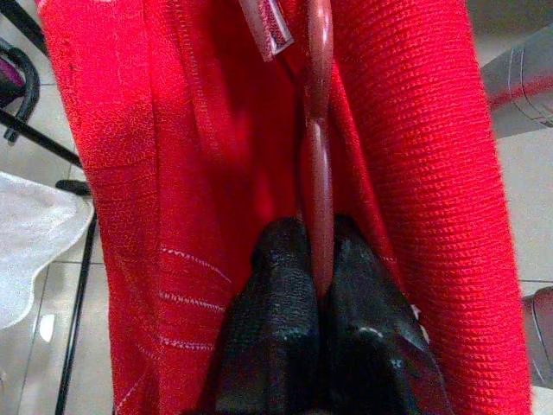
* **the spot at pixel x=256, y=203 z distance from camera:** 5 in
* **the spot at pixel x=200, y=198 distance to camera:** 4 in
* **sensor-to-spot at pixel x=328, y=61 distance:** 3 in
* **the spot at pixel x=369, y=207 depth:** 3 in
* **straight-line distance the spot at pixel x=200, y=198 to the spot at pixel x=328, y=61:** 2 in
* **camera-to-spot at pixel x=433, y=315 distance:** 3 in
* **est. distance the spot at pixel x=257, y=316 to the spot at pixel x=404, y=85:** 2 in
